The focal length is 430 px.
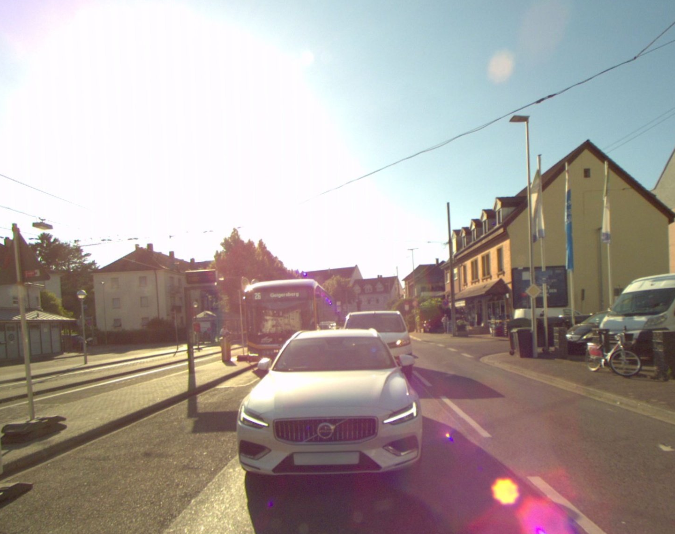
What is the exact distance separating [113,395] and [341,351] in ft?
29.5

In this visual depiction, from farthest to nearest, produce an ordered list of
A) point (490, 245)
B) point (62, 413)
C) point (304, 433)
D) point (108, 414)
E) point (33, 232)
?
point (490, 245), point (33, 232), point (62, 413), point (108, 414), point (304, 433)

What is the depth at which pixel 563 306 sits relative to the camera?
28655 mm

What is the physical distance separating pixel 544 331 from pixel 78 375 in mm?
19146

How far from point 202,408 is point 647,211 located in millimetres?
32587

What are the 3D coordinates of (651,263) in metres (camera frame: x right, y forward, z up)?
(21.92, 29.00, 0.23)

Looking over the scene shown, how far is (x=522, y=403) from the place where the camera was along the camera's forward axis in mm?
7883

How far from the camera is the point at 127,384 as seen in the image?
13.5 meters

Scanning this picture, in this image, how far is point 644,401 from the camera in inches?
281

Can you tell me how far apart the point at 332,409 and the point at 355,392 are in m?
0.57

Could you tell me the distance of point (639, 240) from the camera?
96.0ft

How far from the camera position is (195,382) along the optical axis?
478 inches

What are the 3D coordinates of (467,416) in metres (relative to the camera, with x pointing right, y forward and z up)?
(2.20, 6.79, -2.52)

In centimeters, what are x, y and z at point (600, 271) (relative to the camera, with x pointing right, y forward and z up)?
(1828, 2899, -37)

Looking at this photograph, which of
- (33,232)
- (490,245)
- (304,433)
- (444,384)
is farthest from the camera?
(490,245)

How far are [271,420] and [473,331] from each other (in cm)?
3233

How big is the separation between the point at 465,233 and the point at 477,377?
3181 centimetres

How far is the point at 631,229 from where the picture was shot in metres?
29.3

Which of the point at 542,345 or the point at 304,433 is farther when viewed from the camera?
the point at 542,345

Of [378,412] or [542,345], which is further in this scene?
[542,345]

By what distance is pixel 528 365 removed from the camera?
13021 millimetres

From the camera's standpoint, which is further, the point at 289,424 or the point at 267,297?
the point at 267,297

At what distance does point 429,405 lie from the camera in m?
7.83
